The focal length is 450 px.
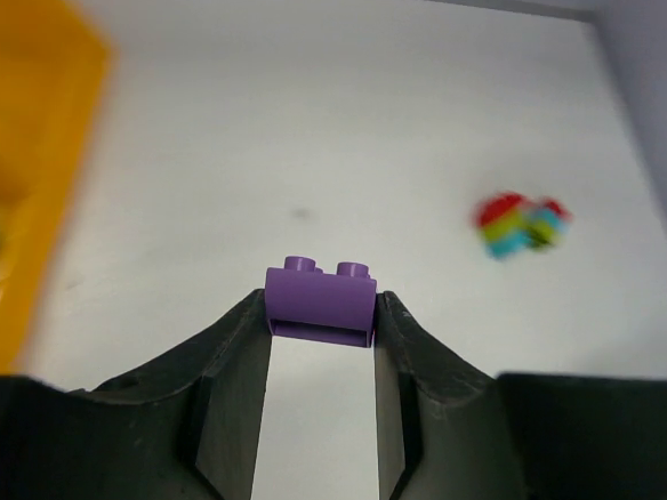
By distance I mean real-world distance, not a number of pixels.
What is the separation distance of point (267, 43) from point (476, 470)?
464mm

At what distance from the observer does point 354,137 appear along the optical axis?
461 millimetres

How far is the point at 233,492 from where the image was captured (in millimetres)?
93

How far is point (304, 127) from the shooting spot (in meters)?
0.438

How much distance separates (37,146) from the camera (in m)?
0.277

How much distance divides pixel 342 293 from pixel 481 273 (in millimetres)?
402

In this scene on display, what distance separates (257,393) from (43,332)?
25.8 centimetres

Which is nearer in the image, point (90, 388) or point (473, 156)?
point (90, 388)

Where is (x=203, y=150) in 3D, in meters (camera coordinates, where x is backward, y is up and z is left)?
(-0.387, 0.087, 0.112)

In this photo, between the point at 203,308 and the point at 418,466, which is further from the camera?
the point at 203,308

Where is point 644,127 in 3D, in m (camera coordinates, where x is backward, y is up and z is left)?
(-0.746, 0.208, -0.527)

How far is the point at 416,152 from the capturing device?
49.4cm

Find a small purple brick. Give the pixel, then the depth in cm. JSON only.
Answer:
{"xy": [321, 300], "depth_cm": 12.4}

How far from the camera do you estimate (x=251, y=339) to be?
0.111 m

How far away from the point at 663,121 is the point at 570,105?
0.207 m

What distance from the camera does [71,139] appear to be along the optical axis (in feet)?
0.996

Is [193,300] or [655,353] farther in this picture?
[655,353]

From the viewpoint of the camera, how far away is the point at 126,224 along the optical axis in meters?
0.345
